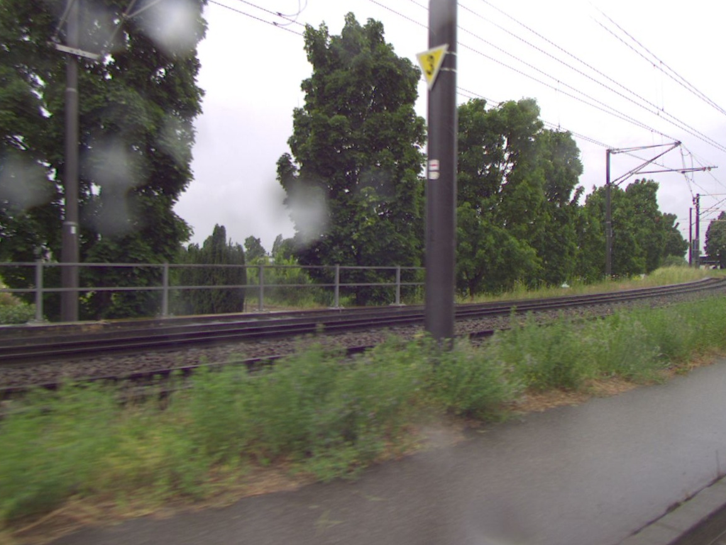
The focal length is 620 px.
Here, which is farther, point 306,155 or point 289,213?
point 289,213

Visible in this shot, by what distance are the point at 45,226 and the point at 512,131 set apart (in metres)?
20.3

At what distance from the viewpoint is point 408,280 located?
1845 centimetres

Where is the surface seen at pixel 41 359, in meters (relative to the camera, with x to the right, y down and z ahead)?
(-4.08, 1.05, 7.70)

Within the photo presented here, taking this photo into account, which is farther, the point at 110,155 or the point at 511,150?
the point at 511,150

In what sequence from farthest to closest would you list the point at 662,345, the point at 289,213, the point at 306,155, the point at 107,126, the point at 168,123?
the point at 289,213, the point at 306,155, the point at 168,123, the point at 107,126, the point at 662,345

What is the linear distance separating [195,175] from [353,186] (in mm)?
6788

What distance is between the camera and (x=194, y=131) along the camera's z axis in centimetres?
1588

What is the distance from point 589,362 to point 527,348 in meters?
1.33

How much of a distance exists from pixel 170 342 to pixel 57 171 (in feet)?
22.1

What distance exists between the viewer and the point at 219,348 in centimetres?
886

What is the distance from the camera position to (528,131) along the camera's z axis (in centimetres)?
2753

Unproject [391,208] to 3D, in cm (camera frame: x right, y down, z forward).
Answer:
(91, -200, 2036)

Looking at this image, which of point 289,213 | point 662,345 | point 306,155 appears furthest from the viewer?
point 289,213

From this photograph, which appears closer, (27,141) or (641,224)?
(27,141)

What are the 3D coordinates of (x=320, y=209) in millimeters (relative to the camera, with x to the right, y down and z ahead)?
(-1371, -1960, 20076)

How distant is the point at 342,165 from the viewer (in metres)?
21.6

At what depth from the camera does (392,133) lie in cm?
2025

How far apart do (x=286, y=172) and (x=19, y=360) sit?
14.5 m

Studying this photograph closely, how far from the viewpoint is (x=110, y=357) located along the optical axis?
7.75 metres

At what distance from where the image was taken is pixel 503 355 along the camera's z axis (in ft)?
21.6

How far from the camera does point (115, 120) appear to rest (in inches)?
498

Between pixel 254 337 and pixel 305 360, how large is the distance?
1.71 meters
